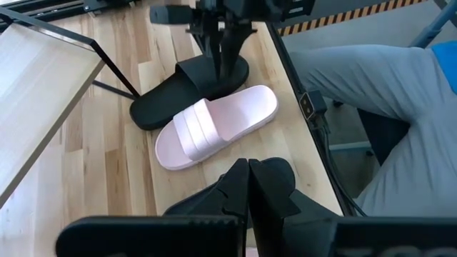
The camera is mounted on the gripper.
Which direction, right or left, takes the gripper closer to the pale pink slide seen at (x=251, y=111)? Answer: right
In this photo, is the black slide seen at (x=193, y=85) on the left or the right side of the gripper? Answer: left
